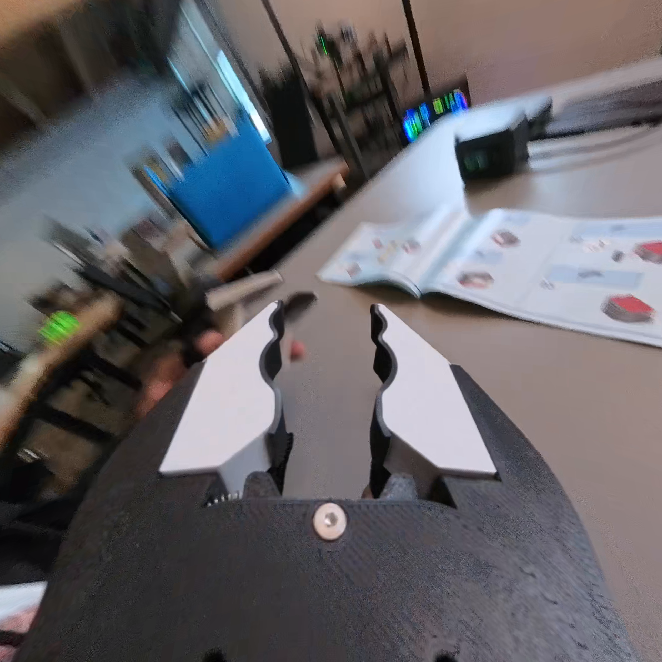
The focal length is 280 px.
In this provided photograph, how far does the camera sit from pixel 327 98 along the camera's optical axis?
2.27 m

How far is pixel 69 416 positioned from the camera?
171.8cm

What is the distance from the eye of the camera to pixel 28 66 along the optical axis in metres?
3.70

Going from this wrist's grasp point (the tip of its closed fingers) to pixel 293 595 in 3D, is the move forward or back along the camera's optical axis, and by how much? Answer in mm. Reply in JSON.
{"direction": "back", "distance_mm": 111}

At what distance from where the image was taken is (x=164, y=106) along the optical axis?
4893mm

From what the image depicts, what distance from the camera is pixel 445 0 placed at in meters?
2.09

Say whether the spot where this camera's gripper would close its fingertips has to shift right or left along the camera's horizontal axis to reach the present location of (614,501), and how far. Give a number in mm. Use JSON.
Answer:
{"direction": "right", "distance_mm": 142}

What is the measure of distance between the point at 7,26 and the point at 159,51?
8.290 feet

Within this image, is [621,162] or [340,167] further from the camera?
[340,167]

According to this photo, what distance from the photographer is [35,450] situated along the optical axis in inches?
90.41

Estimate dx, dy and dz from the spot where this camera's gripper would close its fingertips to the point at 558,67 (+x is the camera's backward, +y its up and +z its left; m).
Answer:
(-1.774, 1.814, -1.576)

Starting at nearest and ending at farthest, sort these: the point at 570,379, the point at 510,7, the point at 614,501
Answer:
the point at 614,501
the point at 570,379
the point at 510,7

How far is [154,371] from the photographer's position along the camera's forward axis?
266.7 cm

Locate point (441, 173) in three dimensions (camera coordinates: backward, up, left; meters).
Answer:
(-0.468, 0.265, -0.187)

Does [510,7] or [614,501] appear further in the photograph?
[510,7]

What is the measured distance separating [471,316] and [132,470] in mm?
261

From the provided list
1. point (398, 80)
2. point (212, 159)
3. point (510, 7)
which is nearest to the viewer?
point (212, 159)

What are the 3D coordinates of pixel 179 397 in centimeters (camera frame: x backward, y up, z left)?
(-7.9, -1.9, 4.3)

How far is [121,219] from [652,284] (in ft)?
21.45

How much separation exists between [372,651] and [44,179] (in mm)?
6680

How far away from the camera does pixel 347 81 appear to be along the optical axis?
7.428 feet

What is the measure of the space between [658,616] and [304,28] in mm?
4551

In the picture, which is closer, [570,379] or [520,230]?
[570,379]

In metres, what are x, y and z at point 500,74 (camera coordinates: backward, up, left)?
(-2.177, 2.006, -1.325)

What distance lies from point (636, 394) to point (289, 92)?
1.53 meters

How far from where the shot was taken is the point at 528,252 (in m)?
0.26

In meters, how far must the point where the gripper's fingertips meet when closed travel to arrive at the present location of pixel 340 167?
1.06
